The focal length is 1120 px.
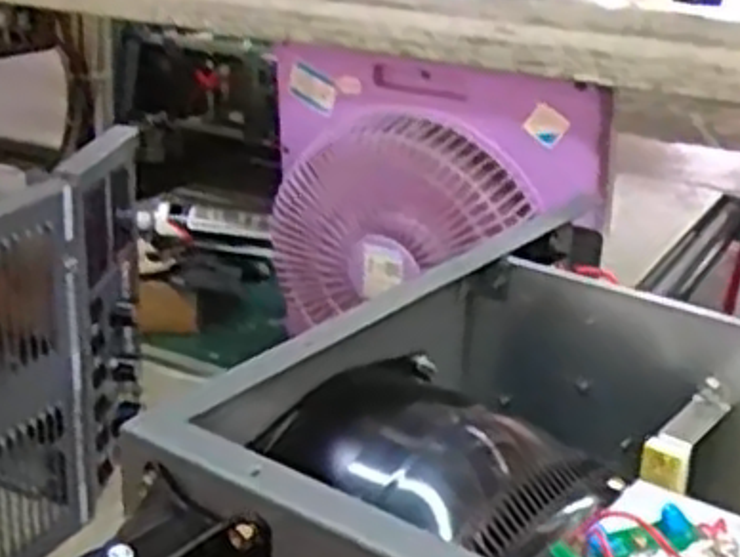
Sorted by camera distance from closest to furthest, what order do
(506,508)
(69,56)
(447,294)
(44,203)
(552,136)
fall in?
1. (506,508)
2. (447,294)
3. (44,203)
4. (552,136)
5. (69,56)

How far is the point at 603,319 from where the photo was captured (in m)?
0.699

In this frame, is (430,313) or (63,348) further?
(63,348)

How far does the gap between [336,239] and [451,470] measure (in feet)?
1.572

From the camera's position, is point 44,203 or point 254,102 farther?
point 254,102

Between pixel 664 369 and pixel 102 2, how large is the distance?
24.32 inches

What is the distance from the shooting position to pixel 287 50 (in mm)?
1012

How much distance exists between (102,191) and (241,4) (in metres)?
0.245

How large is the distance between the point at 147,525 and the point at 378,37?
0.563m

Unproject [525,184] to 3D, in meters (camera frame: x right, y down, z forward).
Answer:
(0.133, -0.081, 0.959)

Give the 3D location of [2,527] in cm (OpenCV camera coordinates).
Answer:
(-29.9, 20.2, 91.4)

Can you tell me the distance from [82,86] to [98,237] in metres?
0.725

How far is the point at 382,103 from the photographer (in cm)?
99.6

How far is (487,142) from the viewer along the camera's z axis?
3.077 ft

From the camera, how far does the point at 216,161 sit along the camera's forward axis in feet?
5.556

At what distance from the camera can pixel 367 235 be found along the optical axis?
100.2 centimetres

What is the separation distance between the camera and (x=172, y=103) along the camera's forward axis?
1730mm

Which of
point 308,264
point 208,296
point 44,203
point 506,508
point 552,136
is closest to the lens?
point 506,508

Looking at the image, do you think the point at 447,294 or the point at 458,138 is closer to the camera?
the point at 447,294

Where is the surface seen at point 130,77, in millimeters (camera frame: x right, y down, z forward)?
(-369, -310, 1704)

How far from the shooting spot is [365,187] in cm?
98.2

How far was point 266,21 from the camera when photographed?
991 millimetres

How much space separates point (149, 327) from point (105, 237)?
1.142 feet
